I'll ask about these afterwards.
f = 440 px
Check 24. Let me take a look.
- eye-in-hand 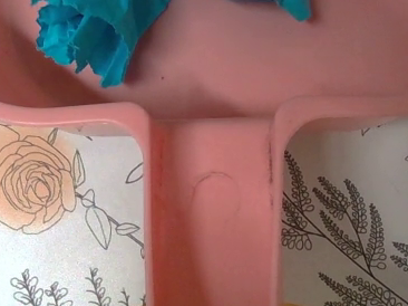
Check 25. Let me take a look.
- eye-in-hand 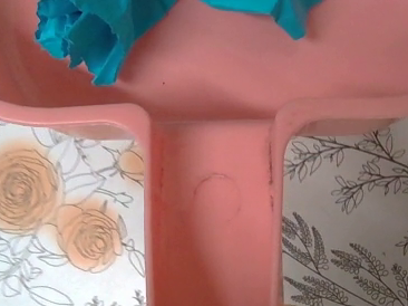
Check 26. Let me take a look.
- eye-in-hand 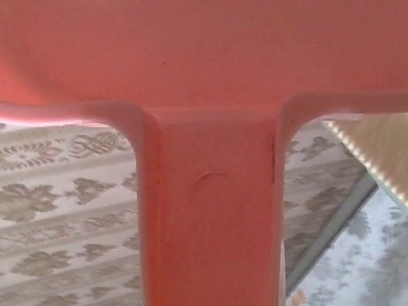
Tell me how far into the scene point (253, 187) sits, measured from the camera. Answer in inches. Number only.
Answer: 2.8
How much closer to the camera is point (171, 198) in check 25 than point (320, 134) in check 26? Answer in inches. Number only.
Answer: 16.4
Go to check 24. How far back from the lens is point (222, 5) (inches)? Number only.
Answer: 4.6
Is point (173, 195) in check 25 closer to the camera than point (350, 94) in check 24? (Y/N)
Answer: Y
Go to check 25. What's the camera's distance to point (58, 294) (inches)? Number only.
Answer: 7.4
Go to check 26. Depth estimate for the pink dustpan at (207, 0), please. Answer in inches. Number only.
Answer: 4.1
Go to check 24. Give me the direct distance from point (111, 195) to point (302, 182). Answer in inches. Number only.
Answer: 2.1
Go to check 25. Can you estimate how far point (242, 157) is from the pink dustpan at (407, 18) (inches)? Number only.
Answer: 2.5
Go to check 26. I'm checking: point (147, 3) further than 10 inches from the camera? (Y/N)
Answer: N
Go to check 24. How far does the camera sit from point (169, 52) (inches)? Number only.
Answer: 4.6
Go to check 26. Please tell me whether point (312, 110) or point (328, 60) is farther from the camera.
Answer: point (328, 60)
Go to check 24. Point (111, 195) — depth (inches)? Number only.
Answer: 4.7
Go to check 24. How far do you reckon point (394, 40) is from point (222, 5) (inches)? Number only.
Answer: 1.8
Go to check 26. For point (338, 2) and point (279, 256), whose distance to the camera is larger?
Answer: point (338, 2)
